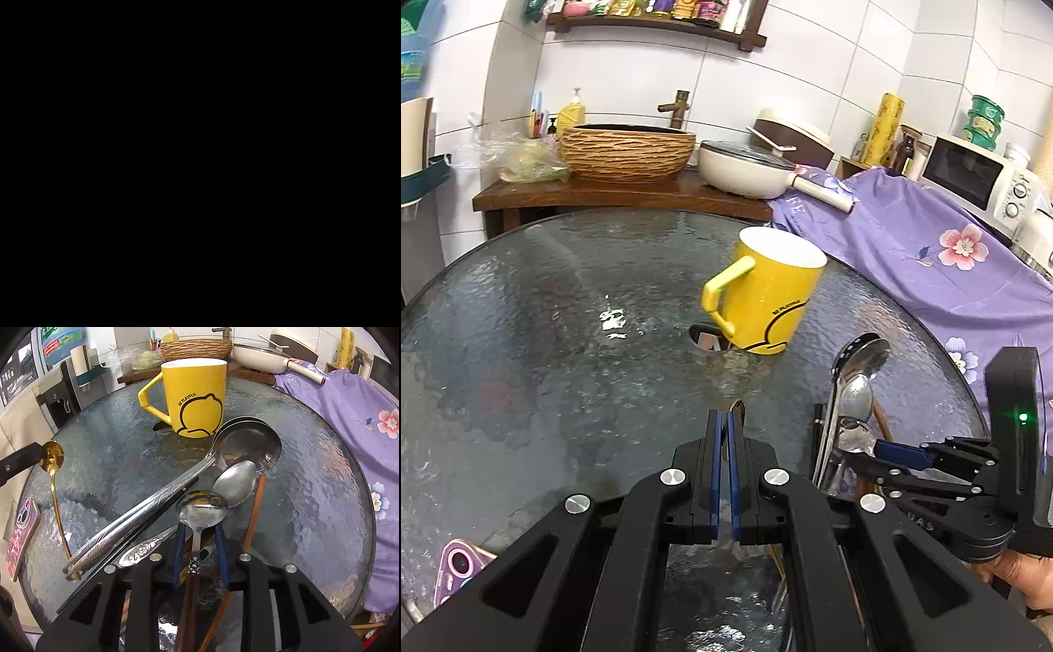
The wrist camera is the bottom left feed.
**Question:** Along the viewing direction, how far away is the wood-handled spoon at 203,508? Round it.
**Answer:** 0.13 m

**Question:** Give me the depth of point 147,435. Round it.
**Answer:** 0.22 m

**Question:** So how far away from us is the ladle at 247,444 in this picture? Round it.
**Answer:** 0.14 m

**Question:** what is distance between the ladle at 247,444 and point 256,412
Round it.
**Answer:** 0.18 m

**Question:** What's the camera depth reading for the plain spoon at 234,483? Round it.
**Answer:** 0.14 m

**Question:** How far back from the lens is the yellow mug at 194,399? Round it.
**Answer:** 0.16 m

